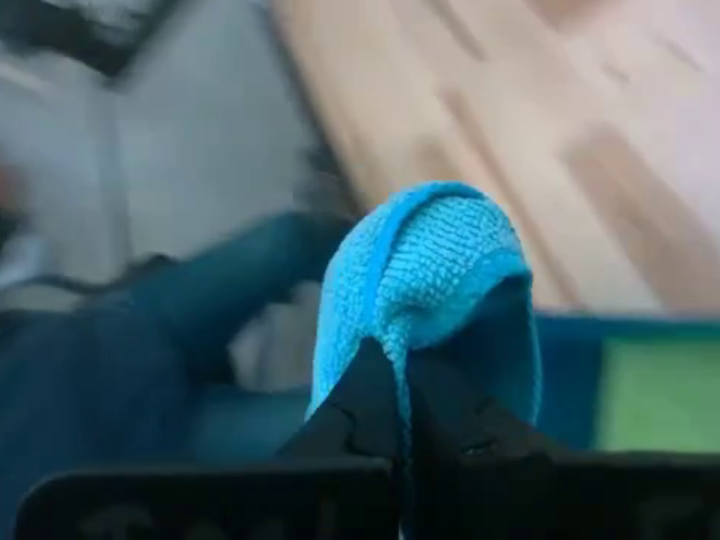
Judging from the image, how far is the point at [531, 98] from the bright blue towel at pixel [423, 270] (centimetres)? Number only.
29.3
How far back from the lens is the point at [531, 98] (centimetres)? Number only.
35.0
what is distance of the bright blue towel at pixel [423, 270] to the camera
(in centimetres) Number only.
10.6
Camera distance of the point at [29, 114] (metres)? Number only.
2.087
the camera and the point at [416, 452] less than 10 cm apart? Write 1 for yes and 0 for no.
1
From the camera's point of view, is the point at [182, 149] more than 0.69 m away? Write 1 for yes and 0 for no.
1
